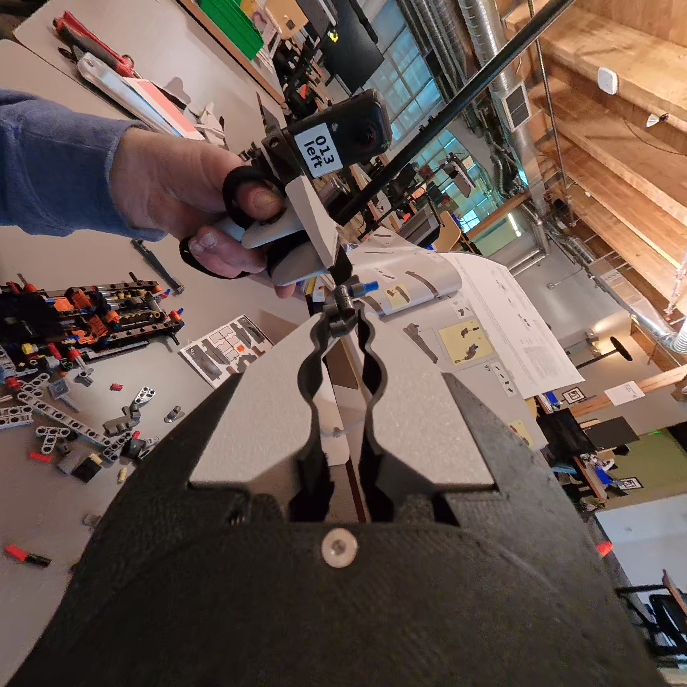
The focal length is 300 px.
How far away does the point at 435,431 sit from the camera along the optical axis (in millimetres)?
75

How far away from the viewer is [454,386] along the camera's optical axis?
89mm

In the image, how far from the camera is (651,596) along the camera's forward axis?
3.943 metres

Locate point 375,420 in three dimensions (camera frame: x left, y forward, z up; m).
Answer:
(-0.008, 0.078, -0.020)

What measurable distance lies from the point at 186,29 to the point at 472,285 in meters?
1.563

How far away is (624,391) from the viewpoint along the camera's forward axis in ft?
16.374

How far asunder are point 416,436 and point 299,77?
4987 mm

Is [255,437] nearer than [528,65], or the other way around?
[255,437]

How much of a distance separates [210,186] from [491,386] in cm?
41.6

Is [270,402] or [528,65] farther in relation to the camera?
[528,65]

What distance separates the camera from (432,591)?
0.147ft

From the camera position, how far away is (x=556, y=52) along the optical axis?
3.657m

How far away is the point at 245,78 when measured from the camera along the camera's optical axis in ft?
4.649

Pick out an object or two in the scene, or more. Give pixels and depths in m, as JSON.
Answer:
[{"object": "grey table", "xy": [69, 516], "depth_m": 0.258}, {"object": "sticker sheet", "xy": [225, 348], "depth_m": 0.475}, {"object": "open instruction booklet", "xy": [467, 333], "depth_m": 0.457}, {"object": "blue pin", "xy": [368, 286], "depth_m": 0.164}]

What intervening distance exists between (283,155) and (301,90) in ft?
17.267

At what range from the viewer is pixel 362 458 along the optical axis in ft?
1.868

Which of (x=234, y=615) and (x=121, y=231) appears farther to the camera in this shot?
(x=121, y=231)

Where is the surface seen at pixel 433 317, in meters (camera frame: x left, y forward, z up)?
(-0.140, 0.461, 0.040)
